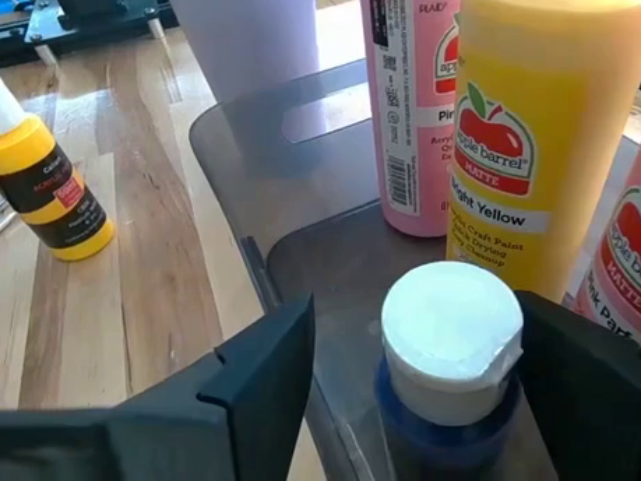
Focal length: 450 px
the yellow-labelled bottle near (11, 150) lateral offset from the jaws	left: 17.3 cm
the yellow-labelled bottle near (11, 150) approach depth from the fingertips	10.2 cm
Tool tip up/down in camera frame to the yellow-labelled bottle near (11, 150)	up
